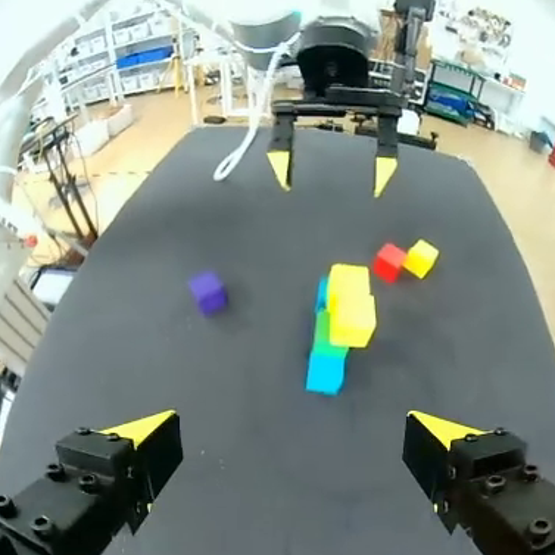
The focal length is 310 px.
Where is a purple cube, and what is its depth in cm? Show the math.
Position in the image: (208, 289)
Edges: (200, 274), (218, 309)
Size in the image = sqrt((218 - 200)^2 + (309 - 274)^2) = 39 px
Physical size: about 4.3 cm
Distance = focal length * physical size / size in the image = 310 * 4.3 / 39 = 34.2 cm
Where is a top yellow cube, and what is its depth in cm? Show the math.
Position in the image: (348, 280)
Edges: (329, 287), (368, 287)
Size in the image = 368 - 329 = 39 px
Physical size: about 3.3 cm
Distance = focal length * physical size / size in the image = 310 * 3.3 / 39 = 26.2 cm
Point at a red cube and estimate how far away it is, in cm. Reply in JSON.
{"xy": [390, 258], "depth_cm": 35.8}
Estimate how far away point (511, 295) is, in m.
0.38
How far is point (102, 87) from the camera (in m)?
2.94
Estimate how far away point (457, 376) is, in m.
0.30
